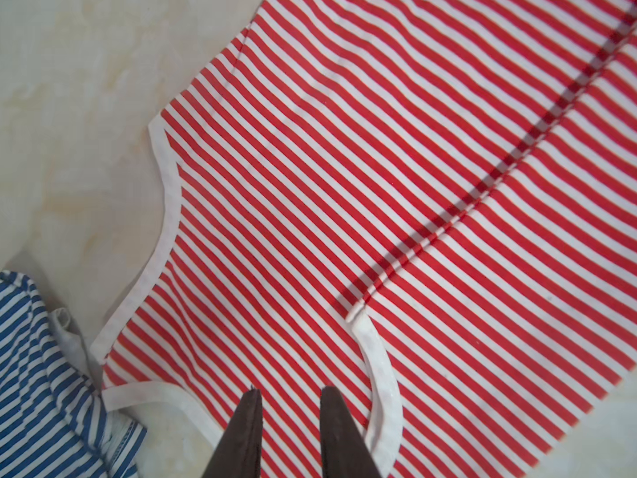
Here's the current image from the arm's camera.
**If this photo were printed as a transparency, would the pale armhole edging located at 133,393 appear on the left or right when viewed face-down?**
right

**Suppose a toy car drives from the pale armhole edging located at 133,393 straight to the photo's left side. Does it have to cross the middle of the photo?**
no

